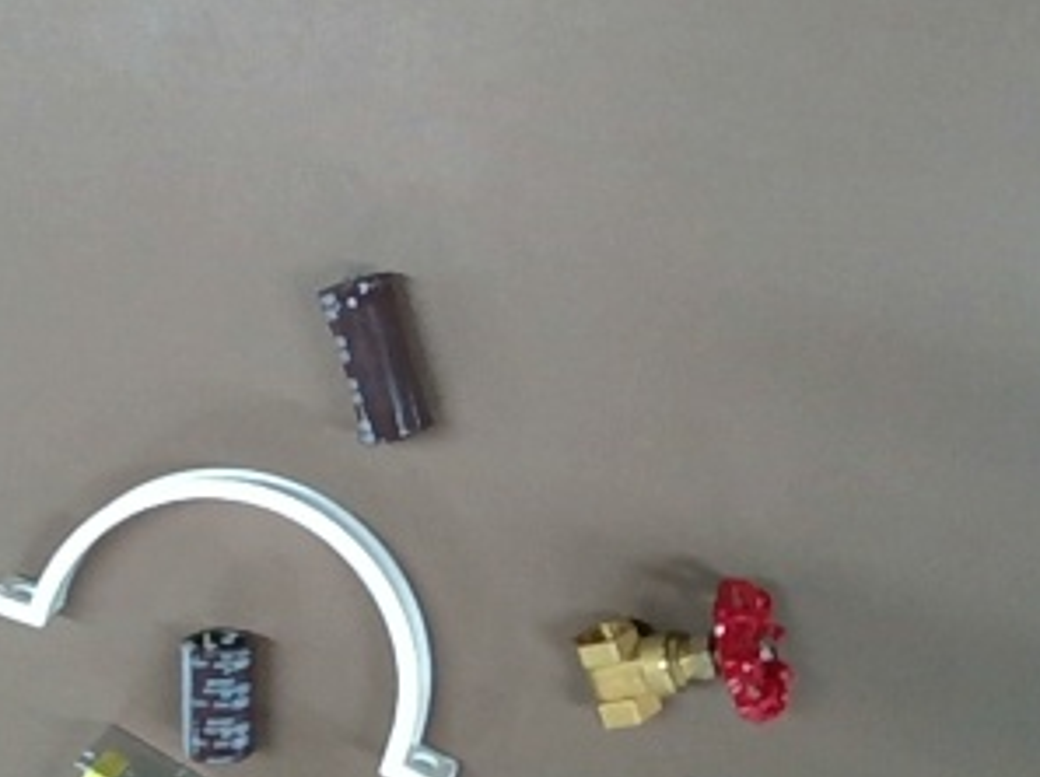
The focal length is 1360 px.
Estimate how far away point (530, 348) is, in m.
0.52
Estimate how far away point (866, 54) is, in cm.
48.4
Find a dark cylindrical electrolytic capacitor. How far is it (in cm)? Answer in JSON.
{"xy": [365, 309], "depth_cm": 50.5}
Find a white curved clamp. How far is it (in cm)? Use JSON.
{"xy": [22, 600], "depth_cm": 54.7}
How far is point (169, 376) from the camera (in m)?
0.55
